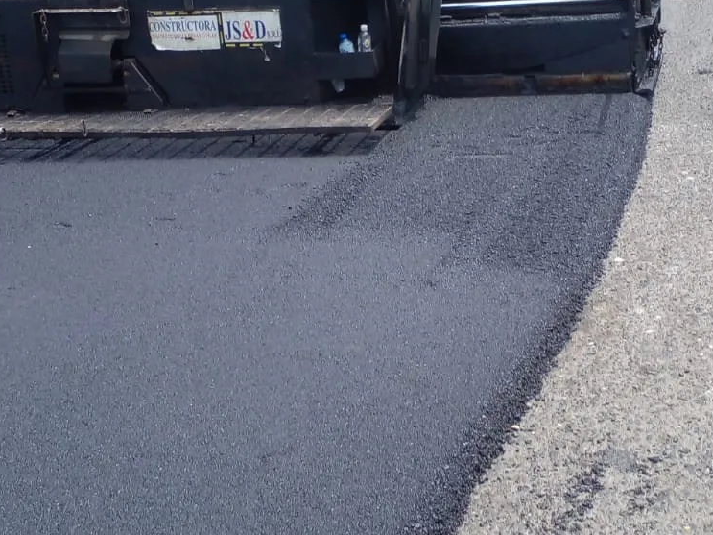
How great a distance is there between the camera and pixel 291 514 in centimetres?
345

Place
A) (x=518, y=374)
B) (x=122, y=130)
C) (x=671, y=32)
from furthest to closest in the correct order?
(x=671, y=32)
(x=122, y=130)
(x=518, y=374)

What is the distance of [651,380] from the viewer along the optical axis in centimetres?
410

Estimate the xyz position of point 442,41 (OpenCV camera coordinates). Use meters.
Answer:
(0.51, -1.33, 7.64)

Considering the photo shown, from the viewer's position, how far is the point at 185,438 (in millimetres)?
3904

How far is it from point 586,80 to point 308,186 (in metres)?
2.13

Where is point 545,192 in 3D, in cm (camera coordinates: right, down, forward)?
(87, -35, 596)

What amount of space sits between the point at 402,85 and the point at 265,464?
388 cm

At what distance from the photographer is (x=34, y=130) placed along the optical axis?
23.4 feet

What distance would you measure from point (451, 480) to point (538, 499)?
0.81 feet

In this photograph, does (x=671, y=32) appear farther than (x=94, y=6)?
Yes

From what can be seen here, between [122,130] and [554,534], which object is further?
[122,130]

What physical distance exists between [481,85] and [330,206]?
6.74 ft

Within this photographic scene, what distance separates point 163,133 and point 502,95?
2.05 m

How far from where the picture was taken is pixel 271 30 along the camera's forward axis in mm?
7021

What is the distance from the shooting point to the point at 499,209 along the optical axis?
18.9 feet

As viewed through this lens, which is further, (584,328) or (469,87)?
(469,87)

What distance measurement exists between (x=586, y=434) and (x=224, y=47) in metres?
3.98

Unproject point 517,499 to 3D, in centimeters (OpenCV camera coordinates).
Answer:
(43, 62, 348)

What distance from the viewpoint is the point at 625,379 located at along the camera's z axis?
4.12 metres

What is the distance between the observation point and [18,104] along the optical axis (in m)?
7.56

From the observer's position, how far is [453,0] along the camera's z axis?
8.04 metres

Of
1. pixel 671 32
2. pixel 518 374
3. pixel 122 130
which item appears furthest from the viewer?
pixel 671 32
